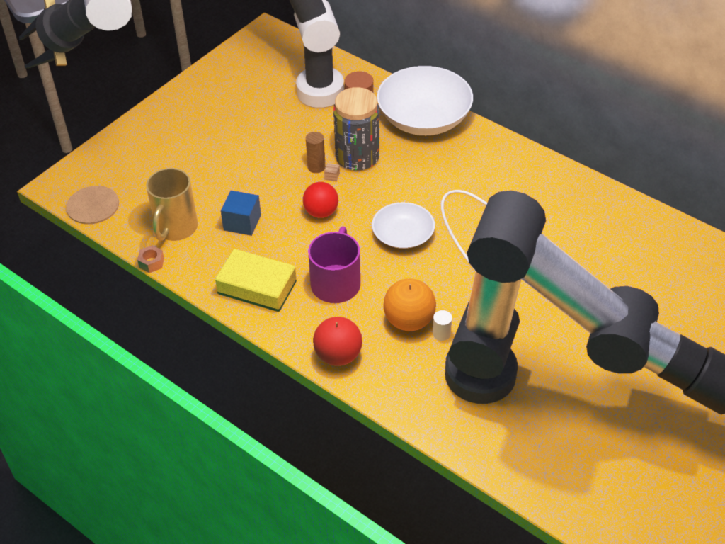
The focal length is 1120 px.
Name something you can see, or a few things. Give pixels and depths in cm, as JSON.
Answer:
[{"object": "nut", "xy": [149, 254], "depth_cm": 187.8}, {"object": "jar", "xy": [356, 128], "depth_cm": 193.6}]

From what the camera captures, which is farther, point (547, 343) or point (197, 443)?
point (547, 343)

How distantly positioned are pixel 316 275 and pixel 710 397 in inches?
24.63

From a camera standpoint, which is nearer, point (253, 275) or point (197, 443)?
point (197, 443)

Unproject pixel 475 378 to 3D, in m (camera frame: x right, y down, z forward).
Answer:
(0.168, 0.159, 1.668)

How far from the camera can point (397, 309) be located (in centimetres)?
172.4

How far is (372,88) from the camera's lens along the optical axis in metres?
2.145

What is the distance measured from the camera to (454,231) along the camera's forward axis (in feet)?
6.281

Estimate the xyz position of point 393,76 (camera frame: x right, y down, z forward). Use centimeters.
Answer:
(5.8, -36.8, 211.3)

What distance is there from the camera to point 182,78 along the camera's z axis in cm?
219.8

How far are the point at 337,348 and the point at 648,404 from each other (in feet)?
1.550

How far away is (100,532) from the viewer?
2.221m

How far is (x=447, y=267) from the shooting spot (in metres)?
1.861

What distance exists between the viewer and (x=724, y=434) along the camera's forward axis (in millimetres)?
1638

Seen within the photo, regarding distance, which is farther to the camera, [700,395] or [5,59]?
[5,59]

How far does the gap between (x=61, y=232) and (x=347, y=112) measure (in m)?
1.247

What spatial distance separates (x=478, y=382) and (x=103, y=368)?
0.549 metres

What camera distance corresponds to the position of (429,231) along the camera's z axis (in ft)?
6.214
